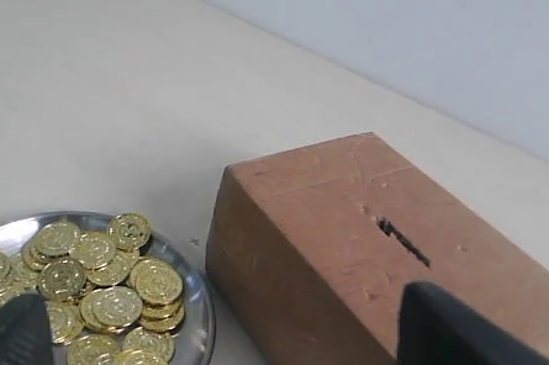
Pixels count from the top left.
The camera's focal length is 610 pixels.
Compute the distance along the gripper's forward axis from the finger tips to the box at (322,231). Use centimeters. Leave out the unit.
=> 22.8
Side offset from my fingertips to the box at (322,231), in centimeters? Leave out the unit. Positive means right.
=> 6.6
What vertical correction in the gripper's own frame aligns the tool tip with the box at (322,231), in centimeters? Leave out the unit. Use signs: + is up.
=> -9.3
